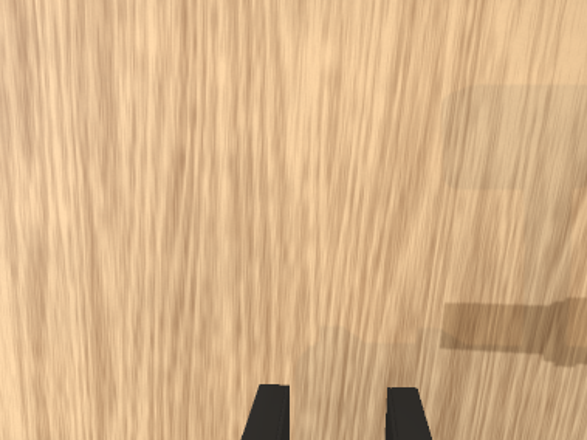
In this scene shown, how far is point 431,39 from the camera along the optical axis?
0.549ft

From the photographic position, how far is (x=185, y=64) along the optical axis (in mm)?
177

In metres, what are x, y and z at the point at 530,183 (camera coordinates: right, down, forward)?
(0.081, -0.013, 0.179)

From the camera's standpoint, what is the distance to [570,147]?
174 millimetres

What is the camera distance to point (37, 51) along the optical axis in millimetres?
180

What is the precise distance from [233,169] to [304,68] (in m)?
0.042

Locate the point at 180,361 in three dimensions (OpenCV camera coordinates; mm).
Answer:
(-42, 53, 212)

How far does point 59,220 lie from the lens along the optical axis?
19.7 cm

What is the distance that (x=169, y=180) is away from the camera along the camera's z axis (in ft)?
0.621

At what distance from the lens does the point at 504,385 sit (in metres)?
0.204

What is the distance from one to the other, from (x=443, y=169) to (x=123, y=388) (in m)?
0.147

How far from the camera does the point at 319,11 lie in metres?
0.168

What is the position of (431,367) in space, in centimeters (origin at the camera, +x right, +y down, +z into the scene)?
(5.3, 5.6, 20.4)

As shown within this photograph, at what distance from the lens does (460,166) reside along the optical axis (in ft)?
0.588
